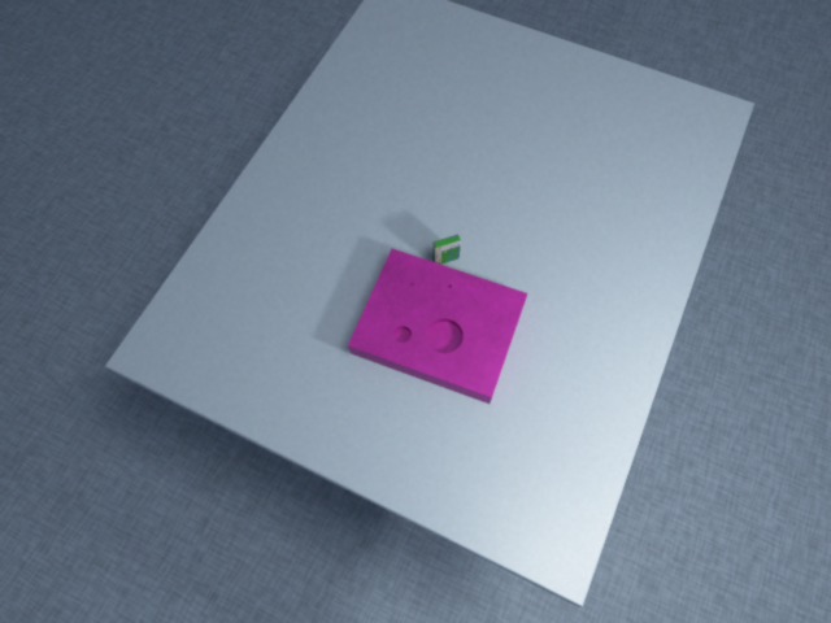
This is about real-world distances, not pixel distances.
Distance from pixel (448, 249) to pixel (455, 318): 11.2 centimeters
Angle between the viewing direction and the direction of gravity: 23 degrees
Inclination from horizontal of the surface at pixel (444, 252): 89 degrees
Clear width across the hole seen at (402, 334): 2.6 centimeters
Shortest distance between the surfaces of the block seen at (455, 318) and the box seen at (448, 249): 1.1 centimeters
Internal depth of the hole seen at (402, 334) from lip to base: 1.0 centimeters
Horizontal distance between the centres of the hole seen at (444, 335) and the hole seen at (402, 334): 6.1 centimeters
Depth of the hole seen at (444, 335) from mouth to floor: 1.3 centimeters
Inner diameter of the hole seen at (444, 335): 5.4 centimeters
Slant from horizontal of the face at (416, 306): 0 degrees
